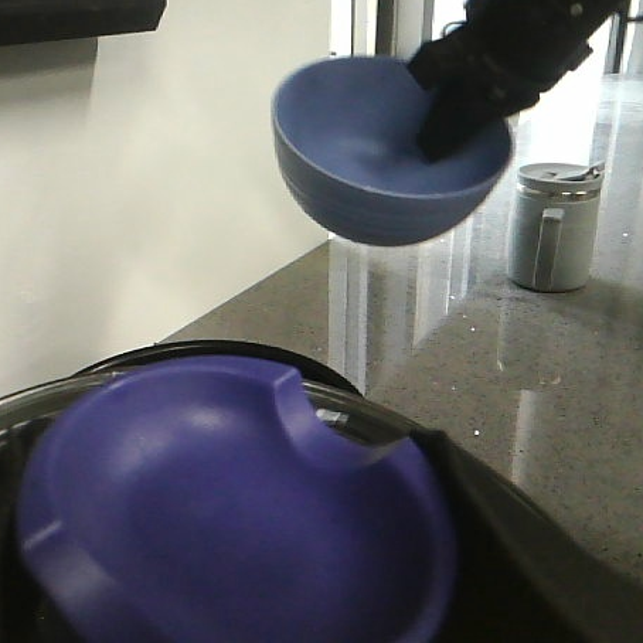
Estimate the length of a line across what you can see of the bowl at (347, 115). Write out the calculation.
Real span ≈ 13.9 cm
Edges: (277, 93), (474, 210)
Span in pixels = sqrt((474 - 277)^2 + (210 - 93)^2) = 229 px
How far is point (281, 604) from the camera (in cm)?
8.2
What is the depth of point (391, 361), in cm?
64.7
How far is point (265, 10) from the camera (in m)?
0.729
